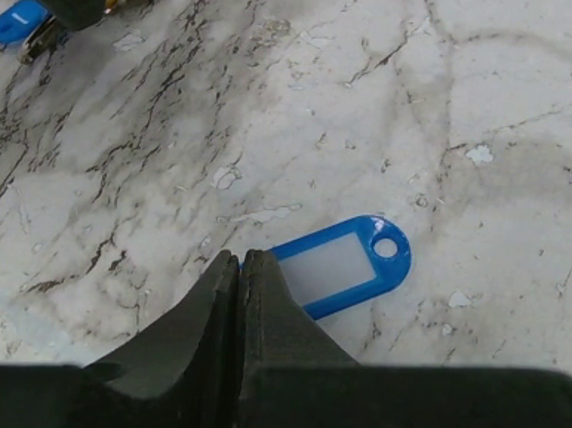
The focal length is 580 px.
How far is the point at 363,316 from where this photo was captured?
14.7cm

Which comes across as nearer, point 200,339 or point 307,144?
point 200,339

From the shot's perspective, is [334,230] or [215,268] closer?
[215,268]

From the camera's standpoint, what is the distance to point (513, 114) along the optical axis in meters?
0.170

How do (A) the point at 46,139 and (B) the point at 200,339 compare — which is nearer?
(B) the point at 200,339

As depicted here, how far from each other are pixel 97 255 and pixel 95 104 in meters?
0.055

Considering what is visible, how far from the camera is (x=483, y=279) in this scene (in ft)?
0.488

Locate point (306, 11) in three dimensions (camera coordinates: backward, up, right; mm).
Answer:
(-197, 70, 7)

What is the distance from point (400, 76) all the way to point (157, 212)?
85mm

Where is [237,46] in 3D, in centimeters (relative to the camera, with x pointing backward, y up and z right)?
(-19.3, 5.6, -1.6)

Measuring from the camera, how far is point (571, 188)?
157 mm

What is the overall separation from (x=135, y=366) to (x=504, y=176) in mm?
120

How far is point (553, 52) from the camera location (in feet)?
0.585

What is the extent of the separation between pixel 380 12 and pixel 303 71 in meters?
0.035

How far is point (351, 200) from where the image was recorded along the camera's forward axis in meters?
0.162

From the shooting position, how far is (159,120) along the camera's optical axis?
182 millimetres

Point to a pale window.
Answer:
(344,265)

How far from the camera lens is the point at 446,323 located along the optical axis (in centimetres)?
14.4
